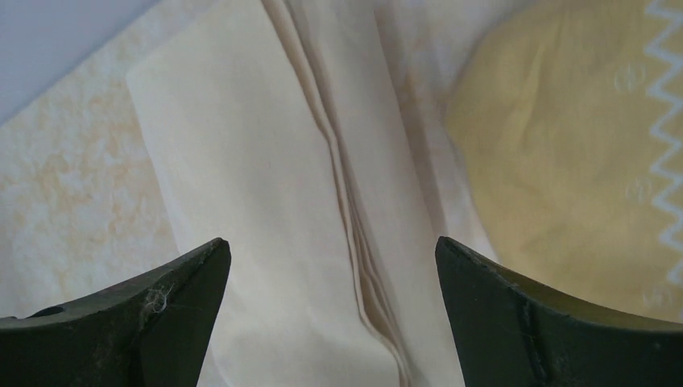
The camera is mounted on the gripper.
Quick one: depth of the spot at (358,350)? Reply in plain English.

The spot at (358,350) is at a depth of 23.0 cm.

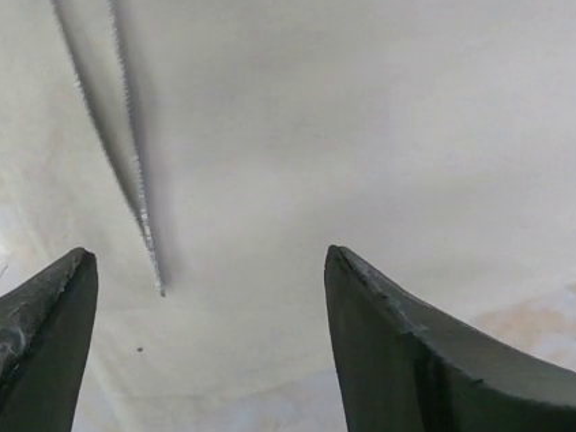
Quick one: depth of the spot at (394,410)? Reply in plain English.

The spot at (394,410) is at a depth of 9.7 cm.

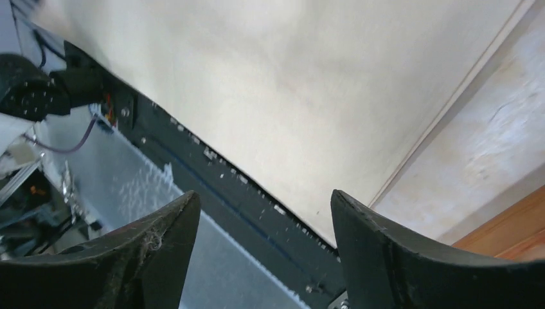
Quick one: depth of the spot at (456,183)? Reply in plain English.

The spot at (456,183) is at a depth of 23.0 cm.

